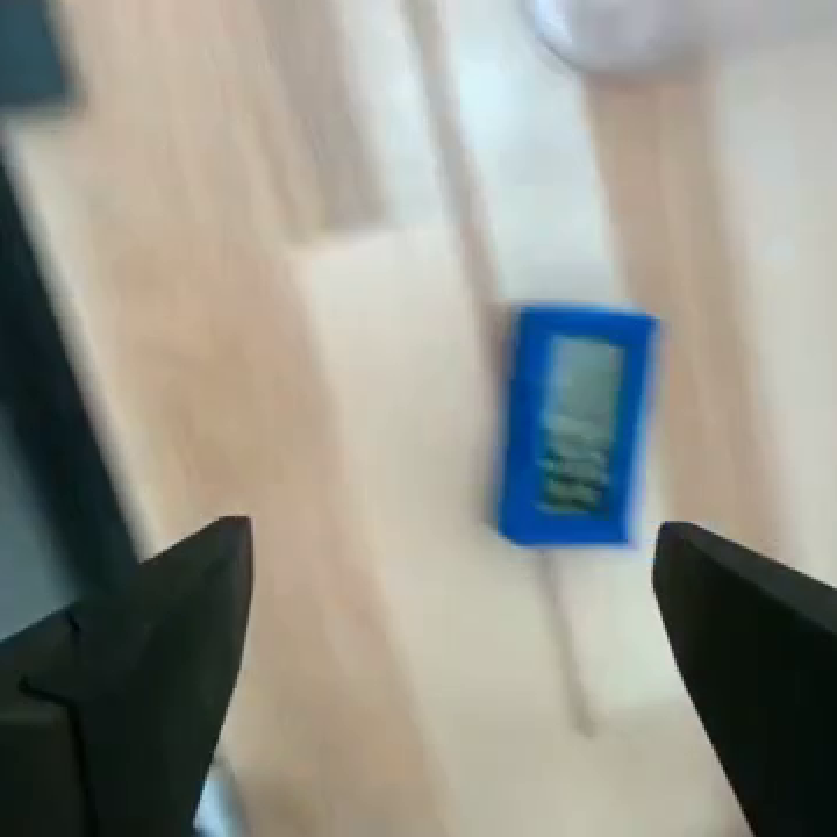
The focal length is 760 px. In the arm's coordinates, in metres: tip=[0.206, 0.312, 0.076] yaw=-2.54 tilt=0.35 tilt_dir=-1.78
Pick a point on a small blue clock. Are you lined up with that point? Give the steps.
Small blue clock: pixel (584, 347)
Where the gripper would land: (346, 455)
Offset right in the picture: about 0.059 m
Offset up in the picture: about 0.027 m
Picture right, in the arm's axes = (cos(yaw), sin(yaw)) = (cos(-2.54), sin(-2.54)) = (-0.824, -0.566)
Picture up, in the arm's axes = (-sin(yaw), cos(yaw)) = (0.566, -0.824)
Move = offset right * picture right + offset up * picture up = 0.059 * (-0.824, -0.566) + 0.027 * (0.566, -0.824) = (-0.033, -0.056) m
New position = tip + move = (0.206, 0.312) + (-0.033, -0.056) = (0.173, 0.256) m
Length of the move = sqrt((-0.033)^2 + (-0.056)^2) = 0.065 m
Lined up (within 0.02 m)? 0.065 >= 0.02, so no
